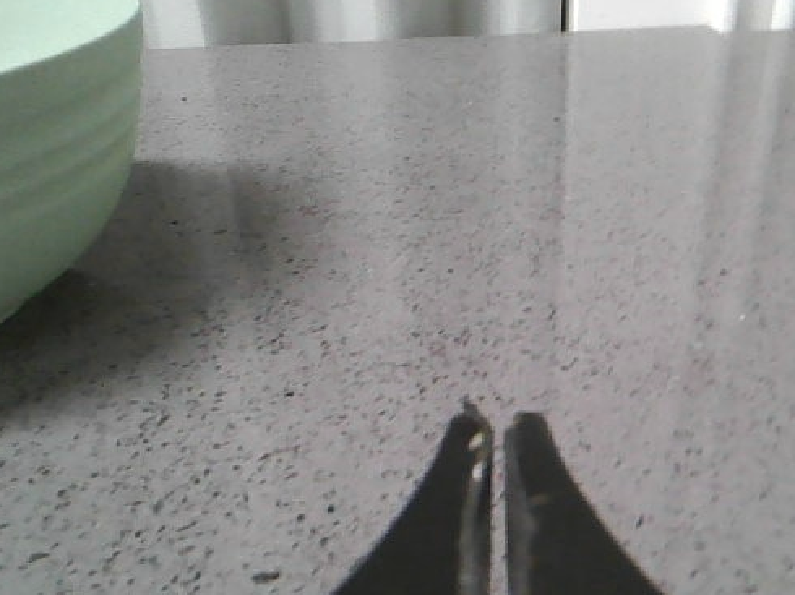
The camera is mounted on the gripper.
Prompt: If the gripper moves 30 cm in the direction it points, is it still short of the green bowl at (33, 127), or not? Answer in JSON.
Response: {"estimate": false}

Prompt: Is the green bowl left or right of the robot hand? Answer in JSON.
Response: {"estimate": "left"}

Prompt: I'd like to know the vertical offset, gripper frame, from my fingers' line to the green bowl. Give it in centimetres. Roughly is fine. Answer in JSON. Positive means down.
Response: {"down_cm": -3}

